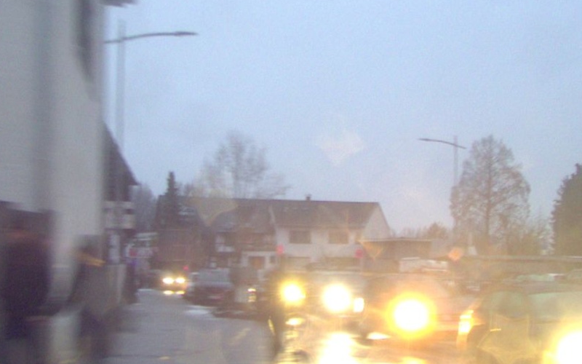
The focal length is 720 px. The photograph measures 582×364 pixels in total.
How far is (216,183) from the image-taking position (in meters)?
24.8

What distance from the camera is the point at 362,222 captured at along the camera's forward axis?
7867cm

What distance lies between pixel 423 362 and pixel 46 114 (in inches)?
296

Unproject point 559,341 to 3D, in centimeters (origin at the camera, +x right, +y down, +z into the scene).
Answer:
(323, 185, 883)

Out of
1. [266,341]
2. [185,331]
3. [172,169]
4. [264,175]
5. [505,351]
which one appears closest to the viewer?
[266,341]

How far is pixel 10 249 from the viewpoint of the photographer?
640 centimetres

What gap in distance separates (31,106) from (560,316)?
24.1 ft

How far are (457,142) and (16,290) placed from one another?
117ft

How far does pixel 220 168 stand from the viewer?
25982 mm

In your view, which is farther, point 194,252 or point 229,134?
point 194,252

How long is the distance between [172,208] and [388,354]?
66002mm

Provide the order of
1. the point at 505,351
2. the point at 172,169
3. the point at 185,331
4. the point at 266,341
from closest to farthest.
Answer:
the point at 266,341 → the point at 505,351 → the point at 185,331 → the point at 172,169

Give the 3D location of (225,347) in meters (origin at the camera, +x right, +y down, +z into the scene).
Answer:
(-1.23, 3.01, 13.36)

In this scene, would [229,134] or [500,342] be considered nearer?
[500,342]

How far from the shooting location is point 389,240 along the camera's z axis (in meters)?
76.7

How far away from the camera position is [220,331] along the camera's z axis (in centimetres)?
1741

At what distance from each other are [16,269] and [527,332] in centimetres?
654

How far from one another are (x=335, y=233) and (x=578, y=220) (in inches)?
1808

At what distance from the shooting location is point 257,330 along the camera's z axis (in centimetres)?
888

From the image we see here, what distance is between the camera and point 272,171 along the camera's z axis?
2469cm

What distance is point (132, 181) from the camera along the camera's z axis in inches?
1450

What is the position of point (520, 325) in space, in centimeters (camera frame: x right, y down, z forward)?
(307, 187, 980)

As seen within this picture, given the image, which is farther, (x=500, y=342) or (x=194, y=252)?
(x=194, y=252)
